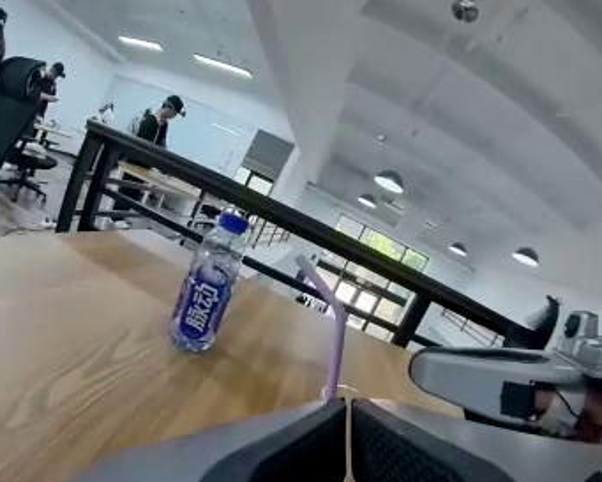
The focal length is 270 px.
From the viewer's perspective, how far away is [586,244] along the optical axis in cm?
383.4

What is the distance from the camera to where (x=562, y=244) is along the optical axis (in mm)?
4479

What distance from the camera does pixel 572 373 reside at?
0.297 ft

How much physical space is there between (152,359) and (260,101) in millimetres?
5773

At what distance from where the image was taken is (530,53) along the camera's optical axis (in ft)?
6.664

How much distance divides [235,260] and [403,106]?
5039mm

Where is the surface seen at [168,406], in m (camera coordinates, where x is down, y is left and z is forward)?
(0.183, 0.159, 0.262)

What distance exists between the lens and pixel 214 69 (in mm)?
4936

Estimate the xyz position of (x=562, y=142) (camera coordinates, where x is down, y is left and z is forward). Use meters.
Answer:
(-1.614, -3.692, 2.718)

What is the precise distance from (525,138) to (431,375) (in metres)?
4.847

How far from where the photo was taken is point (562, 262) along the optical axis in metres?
4.344

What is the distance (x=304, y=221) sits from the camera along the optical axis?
0.983 metres

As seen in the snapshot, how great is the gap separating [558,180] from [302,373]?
5471 millimetres

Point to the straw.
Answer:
[339, 345]

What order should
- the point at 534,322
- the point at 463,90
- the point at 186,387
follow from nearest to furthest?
the point at 186,387 < the point at 534,322 < the point at 463,90

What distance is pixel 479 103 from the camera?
3.245 meters

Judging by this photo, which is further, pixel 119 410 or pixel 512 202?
pixel 512 202

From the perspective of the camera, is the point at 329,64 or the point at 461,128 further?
the point at 461,128
